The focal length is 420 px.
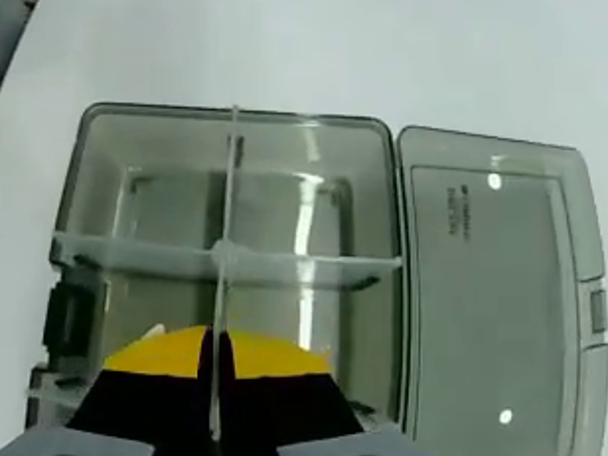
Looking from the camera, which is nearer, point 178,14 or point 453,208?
point 453,208

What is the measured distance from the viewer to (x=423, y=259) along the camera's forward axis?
0.157 m

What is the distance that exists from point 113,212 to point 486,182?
0.534ft

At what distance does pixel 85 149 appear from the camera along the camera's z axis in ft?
0.434

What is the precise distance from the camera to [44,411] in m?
0.106

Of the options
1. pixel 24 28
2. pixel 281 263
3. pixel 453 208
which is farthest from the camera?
pixel 24 28

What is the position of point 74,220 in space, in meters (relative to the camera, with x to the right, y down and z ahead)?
(-0.077, 0.000, 0.127)

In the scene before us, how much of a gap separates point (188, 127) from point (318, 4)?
13.3 centimetres

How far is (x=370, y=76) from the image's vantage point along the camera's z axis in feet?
0.698

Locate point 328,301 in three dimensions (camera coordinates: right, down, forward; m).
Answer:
(0.011, 0.031, 0.175)

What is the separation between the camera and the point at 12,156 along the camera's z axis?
16.9 cm

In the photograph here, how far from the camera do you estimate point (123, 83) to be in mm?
190

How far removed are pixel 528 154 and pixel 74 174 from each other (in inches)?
7.65

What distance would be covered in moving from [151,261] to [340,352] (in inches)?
3.35

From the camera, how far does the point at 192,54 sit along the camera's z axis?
0.659ft

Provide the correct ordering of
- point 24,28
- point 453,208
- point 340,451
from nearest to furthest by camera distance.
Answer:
point 340,451 → point 453,208 → point 24,28

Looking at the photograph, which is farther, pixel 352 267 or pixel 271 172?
pixel 271 172

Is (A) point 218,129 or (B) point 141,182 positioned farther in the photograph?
(B) point 141,182

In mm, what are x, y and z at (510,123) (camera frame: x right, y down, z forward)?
(123, -54, 219)

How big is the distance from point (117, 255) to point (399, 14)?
0.212 metres

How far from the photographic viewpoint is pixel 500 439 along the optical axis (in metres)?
0.147

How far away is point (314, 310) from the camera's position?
17.3cm

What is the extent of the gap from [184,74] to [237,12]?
0.054m
